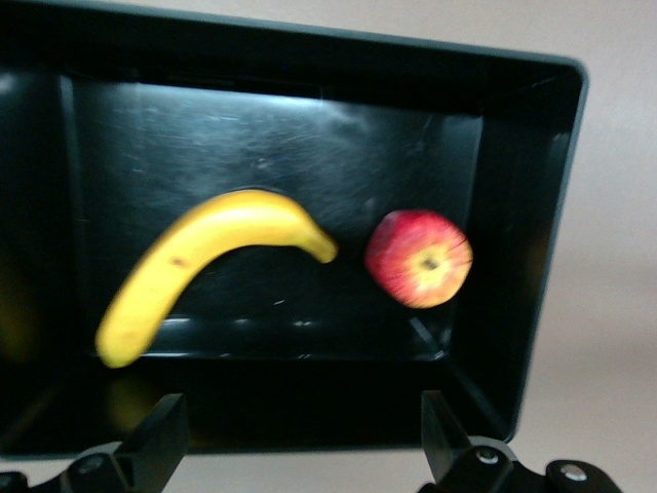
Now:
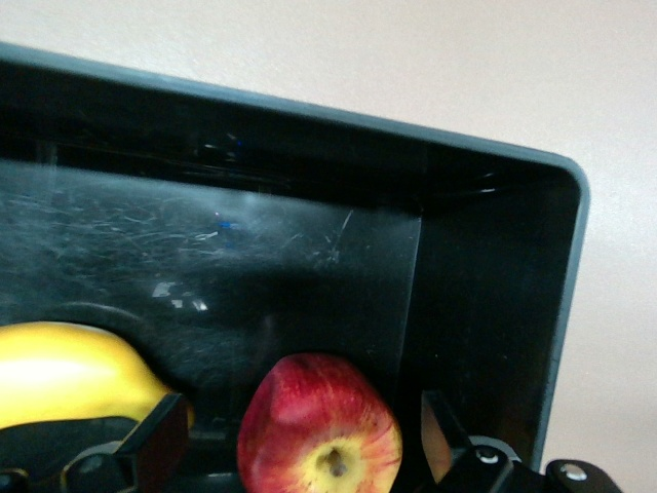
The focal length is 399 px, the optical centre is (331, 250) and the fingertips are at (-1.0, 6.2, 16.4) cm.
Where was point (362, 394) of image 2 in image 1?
[446, 223]
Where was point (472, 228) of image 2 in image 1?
[517, 116]
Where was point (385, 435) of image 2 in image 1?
[461, 245]
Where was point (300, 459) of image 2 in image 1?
[411, 257]
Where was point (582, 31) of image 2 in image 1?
out of view
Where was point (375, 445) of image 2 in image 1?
[455, 250]
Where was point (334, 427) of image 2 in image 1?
[430, 239]
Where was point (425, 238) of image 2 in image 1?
[484, 131]
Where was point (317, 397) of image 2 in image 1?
[420, 222]
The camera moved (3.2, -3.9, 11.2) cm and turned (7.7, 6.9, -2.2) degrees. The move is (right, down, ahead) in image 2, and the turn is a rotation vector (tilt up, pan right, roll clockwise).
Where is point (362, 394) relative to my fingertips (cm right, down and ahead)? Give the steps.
Match in image 1: (446, 223)
Lens distortion: small
Without the rotation = (446, 223) rotated by (-7.7, -6.9, 2.2) degrees = (395, 280)
Disparity in y = 280 − 394 = -114 px
Pixels from centre = 280 − 250 = 30 px
Depth = (focal length × move down − pixels from centre × move ahead) / disparity = (399 × (-3.9) − 30 × 11.2) / (-114) = (-1556.1 − 336) / (-114) = -1892.1 / (-114) = 16.6 cm
Right of the camera = (x − centre x) × depth / focal length = (362 − 331) × 16.6 / 399 = 1.3 cm
Down from the camera = (y − centre y) × depth / focal length = (394 − 250) × 16.6 / 399 = 6.0 cm
Offset = (right, down, depth) − fingertips = (1.3, 6.0, 16.6) − (-1.0, 6.2, 16.4) = (2.3, -0.2, 0.2) cm
Is that point where the fingertips would close? maybe
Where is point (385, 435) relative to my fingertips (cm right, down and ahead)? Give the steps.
Match in image 1: (461, 245)
Lens distortion: small
Without the rotation = (461, 245) rotated by (-7.7, -6.9, 2.2) degrees = (409, 302)
Disparity in y = 302 − 435 = -133 px
Pixels from centre = 302 − 250 = 52 px
Depth = (focal length × move down − pixels from centre × move ahead) / disparity = (399 × (-3.9) − 52 × 11.2) / (-133) = (-1556.1 − 582.4) / (-133) = -2138.5 / (-133) = 16.1 cm
Right of the camera = (x − centre x) × depth / focal length = (385 − 331) × 16.1 / 399 = 2.2 cm
Down from the camera = (y − centre y) × depth / focal length = (435 − 250) × 16.1 / 399 = 7.5 cm
Offset = (right, down, depth) − fingertips = (2.2, 7.5, 16.1) − (-1.0, 6.2, 16.4) = (3.2, 1.3, -0.3) cm
Is that point where the fingertips would close? maybe
